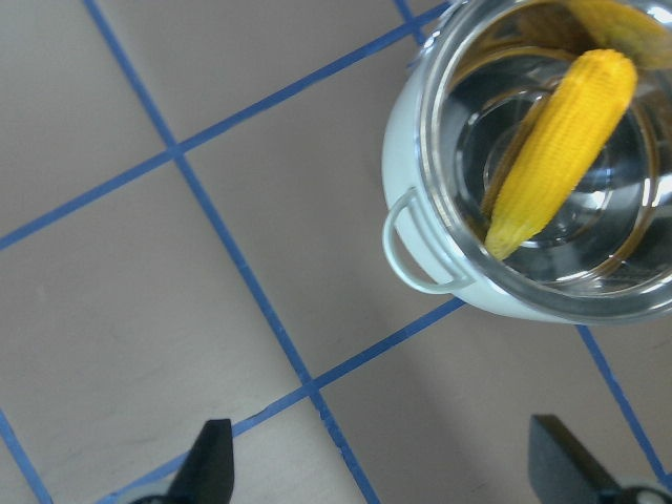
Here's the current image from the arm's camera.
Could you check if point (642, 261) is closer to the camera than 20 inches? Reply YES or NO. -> YES
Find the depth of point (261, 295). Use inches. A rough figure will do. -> Estimated at 17 inches.
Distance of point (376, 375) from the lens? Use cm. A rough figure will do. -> 43 centimeters, roughly.
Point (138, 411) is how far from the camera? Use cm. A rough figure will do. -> Its depth is about 42 centimeters.
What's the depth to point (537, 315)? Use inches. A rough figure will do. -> About 12 inches from the camera.
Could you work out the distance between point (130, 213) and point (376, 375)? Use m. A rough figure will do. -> I'd say 0.26 meters.
